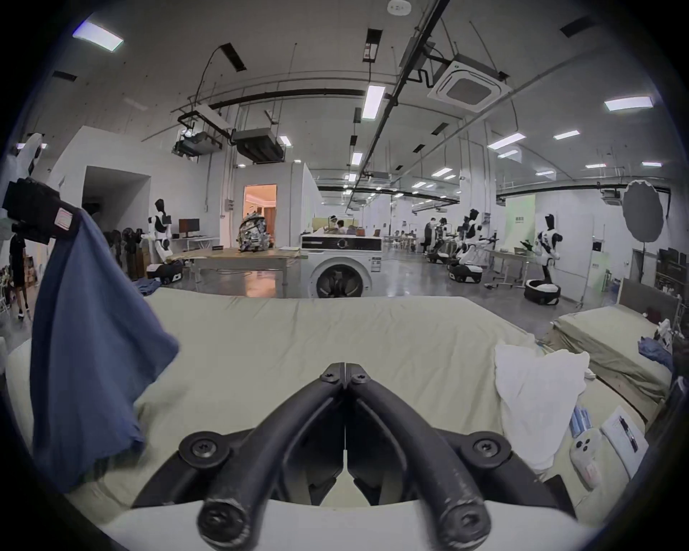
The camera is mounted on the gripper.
### Distance of the spot at 180,172 from the lens?
(A) 3.92 meters (B) 12.43 meters (C) 6.99 meters (D) 22.13 meters
(A)

### Where along the depth axis is the spot at 213,407, counting from the camera?
(A) 0.28 meters (B) 0.51 meters (C) 0.92 meters
(A)

### How far is the spot at 340,317 from where the picture was taken?
(A) 0.73 meters (B) 0.43 meters
(A)

### The spot at 248,300: less than 2 meters from camera?
(A) No (B) Yes
(B)

### How far away does the spot at 227,199 sit from the point where this was shot?
(A) 9.36 meters (B) 5.40 meters
(B)

